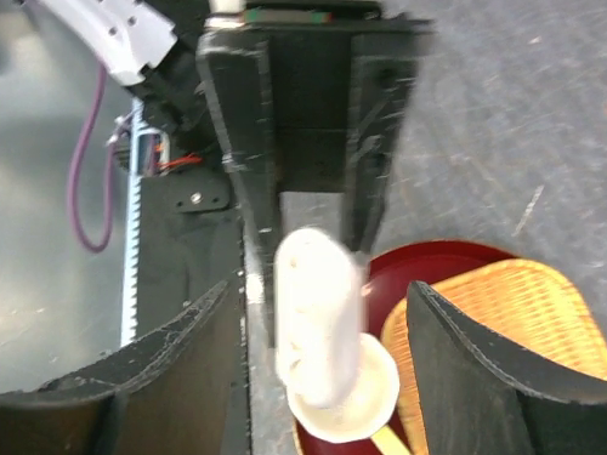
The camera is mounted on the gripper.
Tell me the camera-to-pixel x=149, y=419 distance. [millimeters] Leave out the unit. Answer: 76
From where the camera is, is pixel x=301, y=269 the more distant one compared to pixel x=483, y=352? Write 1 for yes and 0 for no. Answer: 1
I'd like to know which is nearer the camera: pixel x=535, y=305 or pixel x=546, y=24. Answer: pixel x=535, y=305
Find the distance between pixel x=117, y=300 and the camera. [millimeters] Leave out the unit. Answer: 513
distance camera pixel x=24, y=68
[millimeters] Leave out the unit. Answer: 632
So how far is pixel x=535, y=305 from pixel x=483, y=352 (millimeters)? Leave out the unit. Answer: 410
